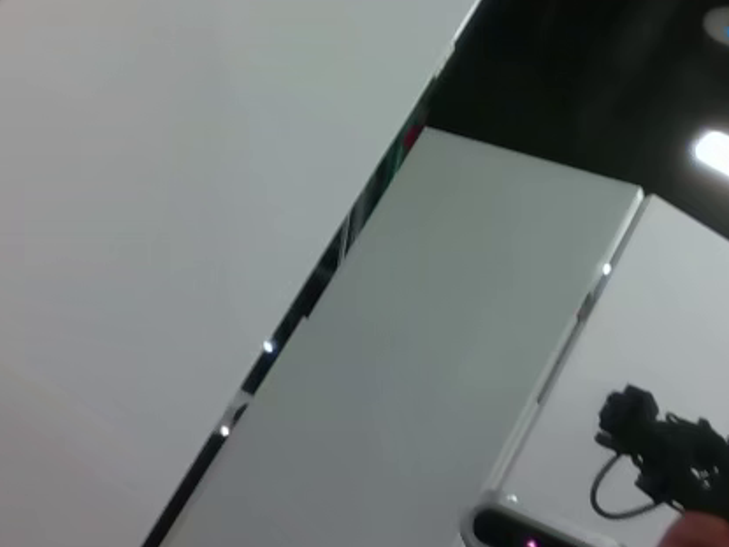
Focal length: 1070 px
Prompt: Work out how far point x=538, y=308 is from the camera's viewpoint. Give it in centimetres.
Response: Approximately 156.1 cm

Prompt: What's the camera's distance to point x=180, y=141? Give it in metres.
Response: Approximately 1.006 m

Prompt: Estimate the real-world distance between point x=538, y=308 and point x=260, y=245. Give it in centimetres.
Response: Approximately 66.3 cm

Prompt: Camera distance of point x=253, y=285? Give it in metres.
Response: Approximately 0.992 m

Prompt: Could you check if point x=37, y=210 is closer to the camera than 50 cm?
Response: No

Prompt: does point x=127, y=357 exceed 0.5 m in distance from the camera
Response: Yes

